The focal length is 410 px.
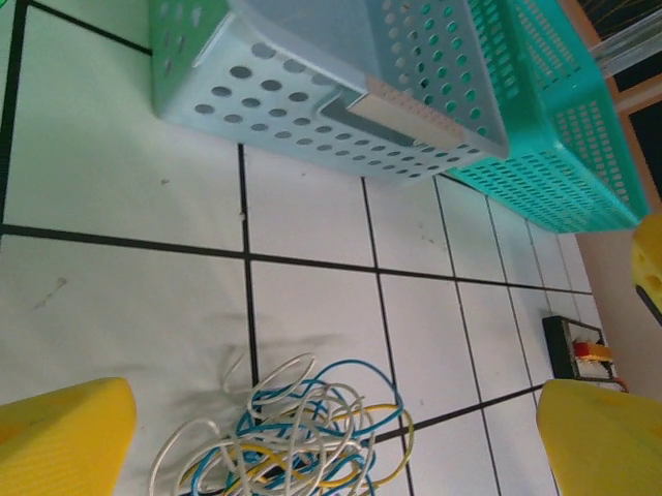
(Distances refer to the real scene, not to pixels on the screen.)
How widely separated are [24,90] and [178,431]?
145mm

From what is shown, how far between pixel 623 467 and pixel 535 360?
1.226 ft

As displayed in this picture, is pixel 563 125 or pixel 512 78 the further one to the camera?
pixel 563 125

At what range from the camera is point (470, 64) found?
0.939ft

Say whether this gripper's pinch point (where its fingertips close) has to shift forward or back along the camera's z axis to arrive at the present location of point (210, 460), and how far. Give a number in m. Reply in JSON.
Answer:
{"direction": "forward", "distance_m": 0.063}

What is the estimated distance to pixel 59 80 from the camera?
16.6 centimetres

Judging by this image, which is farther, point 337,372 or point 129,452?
point 337,372

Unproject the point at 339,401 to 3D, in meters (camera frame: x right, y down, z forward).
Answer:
(0.005, 0.072, 0.193)

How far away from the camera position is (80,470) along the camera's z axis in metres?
0.076

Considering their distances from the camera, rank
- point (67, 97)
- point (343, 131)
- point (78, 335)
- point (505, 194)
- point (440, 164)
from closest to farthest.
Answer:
point (78, 335)
point (67, 97)
point (343, 131)
point (440, 164)
point (505, 194)

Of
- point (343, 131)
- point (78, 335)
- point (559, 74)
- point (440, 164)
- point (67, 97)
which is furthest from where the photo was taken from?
point (559, 74)

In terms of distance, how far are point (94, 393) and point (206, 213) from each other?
12.4cm

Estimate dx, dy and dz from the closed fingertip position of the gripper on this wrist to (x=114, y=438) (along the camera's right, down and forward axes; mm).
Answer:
(-48, 6, -7)

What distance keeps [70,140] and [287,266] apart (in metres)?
0.113

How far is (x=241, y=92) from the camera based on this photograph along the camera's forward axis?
173 millimetres

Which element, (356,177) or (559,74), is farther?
(559,74)

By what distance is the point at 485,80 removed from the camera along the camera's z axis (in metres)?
0.278

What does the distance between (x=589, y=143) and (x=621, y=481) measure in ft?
1.981

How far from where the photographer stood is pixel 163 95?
181 millimetres

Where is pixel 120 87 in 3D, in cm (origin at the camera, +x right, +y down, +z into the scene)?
(-9.5, -7.4, 18.4)

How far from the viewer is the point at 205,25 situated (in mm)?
147

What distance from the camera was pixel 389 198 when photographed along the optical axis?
0.306 meters

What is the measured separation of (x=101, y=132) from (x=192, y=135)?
4.3 centimetres

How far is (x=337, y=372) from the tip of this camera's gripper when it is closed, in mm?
135

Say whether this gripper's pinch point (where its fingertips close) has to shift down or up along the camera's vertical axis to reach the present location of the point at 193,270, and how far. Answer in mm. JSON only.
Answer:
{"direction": "up", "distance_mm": 25}

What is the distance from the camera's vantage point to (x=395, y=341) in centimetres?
26.5

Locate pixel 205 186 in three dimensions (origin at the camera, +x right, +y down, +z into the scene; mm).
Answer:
(-61, -31, 200)
